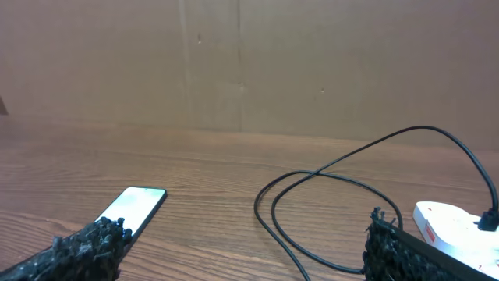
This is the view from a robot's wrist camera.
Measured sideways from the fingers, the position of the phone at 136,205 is 17.4 cm to the left.
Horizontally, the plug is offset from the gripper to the right.
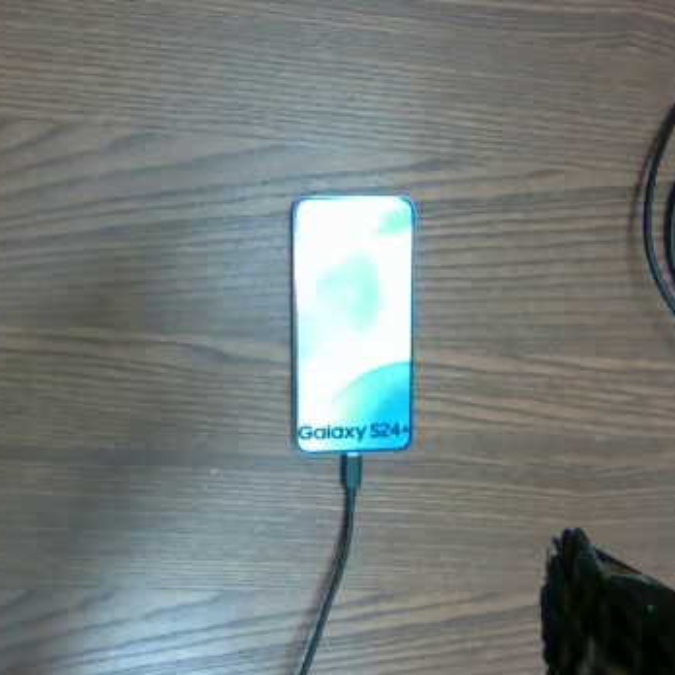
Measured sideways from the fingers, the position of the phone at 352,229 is 5.8 cm to the right.
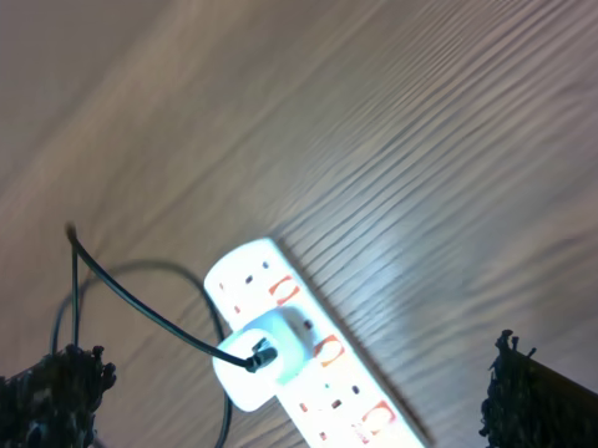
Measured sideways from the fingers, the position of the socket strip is 3.1 cm to the right.
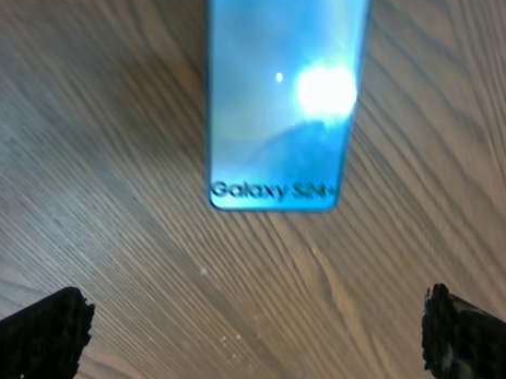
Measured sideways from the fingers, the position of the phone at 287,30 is 1.3 cm to the right.
